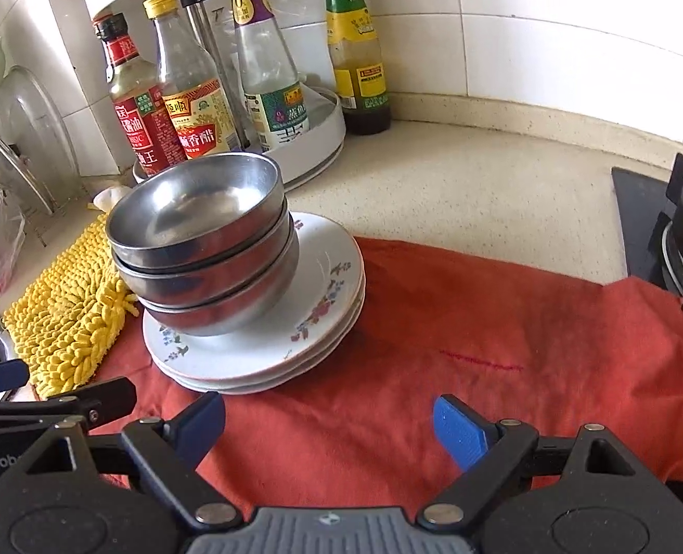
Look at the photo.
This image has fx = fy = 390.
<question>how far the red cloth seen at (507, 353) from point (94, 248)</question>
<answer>approximately 345 millimetres</answer>
